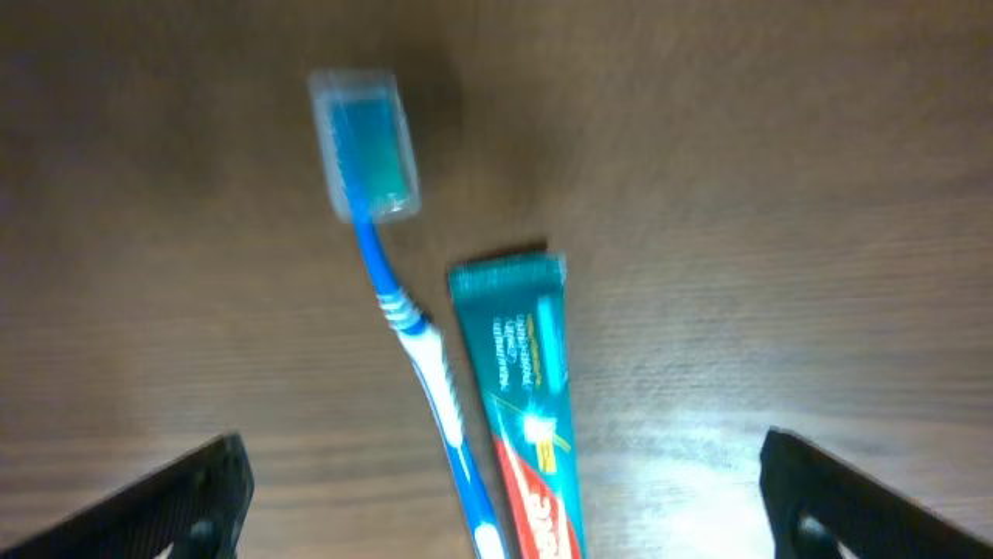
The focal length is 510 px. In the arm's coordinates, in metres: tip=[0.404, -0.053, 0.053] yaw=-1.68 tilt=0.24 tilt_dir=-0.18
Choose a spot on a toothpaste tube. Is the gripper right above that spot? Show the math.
Toothpaste tube: at (508, 289)
Going straight down, the gripper lands at: (489, 368)
Gap right in the image ≈ 0.005 m
Gap up in the image ≈ 0.022 m
Image right, in the arm's axes = (cos(yaw), sin(yaw)) = (cos(-1.68), sin(-1.68)) = (-0.109, -0.994)
Image up, in the arm's axes = (-sin(yaw), cos(yaw)) = (0.994, -0.109)
Move = gap right * image right + gap up * image up = 0.005 * (-0.109, -0.994) + 0.022 * (0.994, -0.109) = (0.021, -0.007) m
Goal = tip + move = (0.404, -0.053) + (0.021, -0.007) = (0.425, -0.060) m
Distance to move = sqrt(0.021^2 + (-0.007)^2) = 0.022 m
Lined up (within 0.02 m)? 0.022 >= 0.02, so no
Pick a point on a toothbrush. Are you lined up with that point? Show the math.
Toothbrush: at (419, 334)
Going straight down, the gripper lands at: (489, 368)
Gap right in the image ≈ -0.021 m
Gap up in the image ≈ 0.007 m
Image right, in the arm's axes = (cos(yaw), sin(yaw)) = (cos(-1.68), sin(-1.68)) = (-0.109, -0.994)
Image up, in the arm's axes = (-sin(yaw), cos(yaw)) = (0.994, -0.109)
Move = gap right * image right + gap up * image up = -0.021 * (-0.109, -0.994) + 0.007 * (0.994, -0.109) = (0.009, 0.020) m
Goal = tip + move = (0.404, -0.053) + (0.009, 0.020) = (0.413, -0.033) m
Distance to move = sqrt(0.009^2 + 0.020^2) = 0.022 m
Lined up (within 0.02 m)? 0.022 >= 0.02, so no
